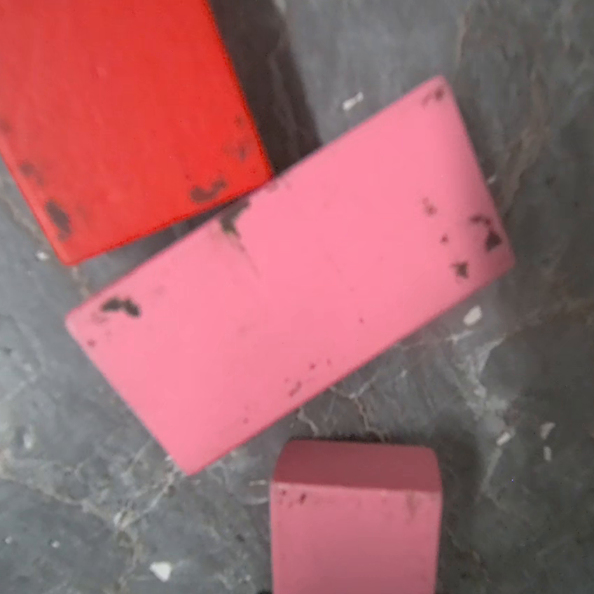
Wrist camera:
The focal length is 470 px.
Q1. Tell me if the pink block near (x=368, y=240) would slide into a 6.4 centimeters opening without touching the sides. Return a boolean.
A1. true

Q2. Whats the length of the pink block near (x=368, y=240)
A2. Around 6.1 centimeters, longest side.

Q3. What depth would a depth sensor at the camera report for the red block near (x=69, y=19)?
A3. Around 5.7 centimeters.

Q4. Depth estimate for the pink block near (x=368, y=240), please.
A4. Close to 7.1 centimeters.

